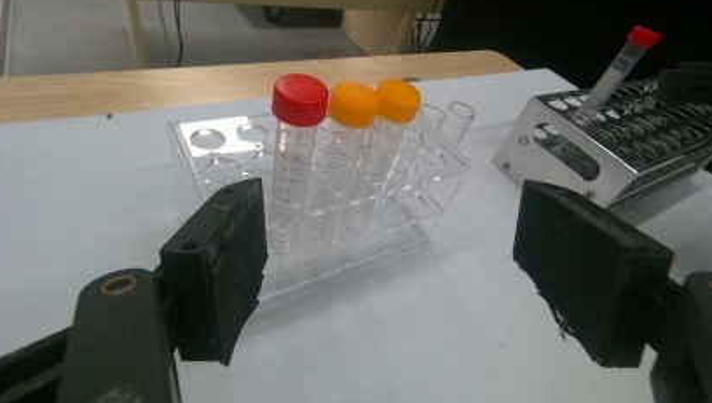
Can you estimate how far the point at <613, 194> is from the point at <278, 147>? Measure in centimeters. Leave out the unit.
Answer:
26.2
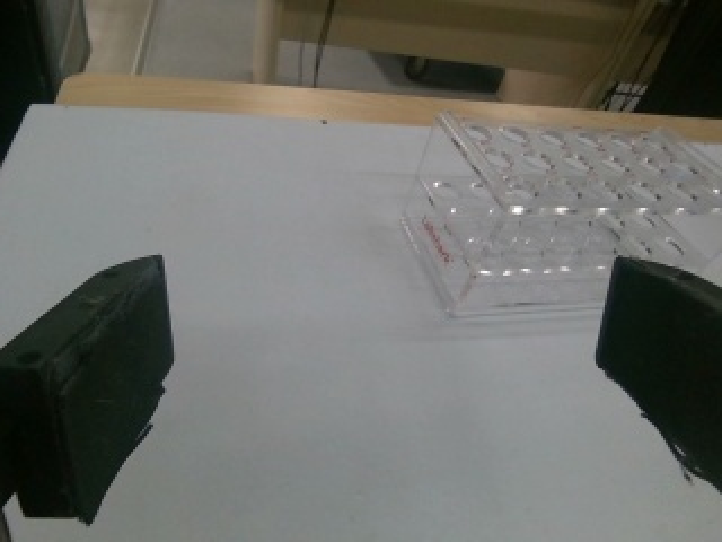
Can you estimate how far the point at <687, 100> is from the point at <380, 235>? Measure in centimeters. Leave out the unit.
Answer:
142.7
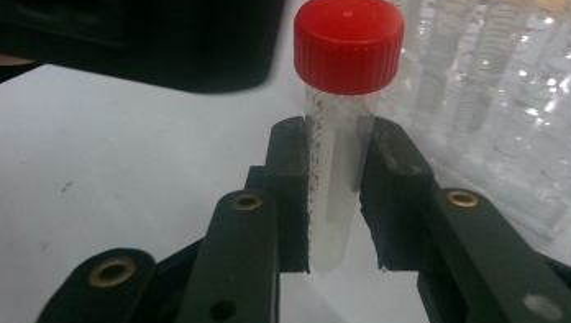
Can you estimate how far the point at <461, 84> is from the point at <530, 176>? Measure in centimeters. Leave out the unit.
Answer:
5.9
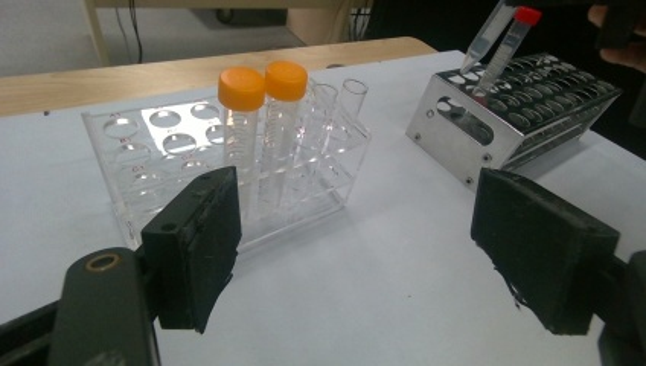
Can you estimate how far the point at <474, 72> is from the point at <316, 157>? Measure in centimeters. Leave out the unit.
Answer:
22.9
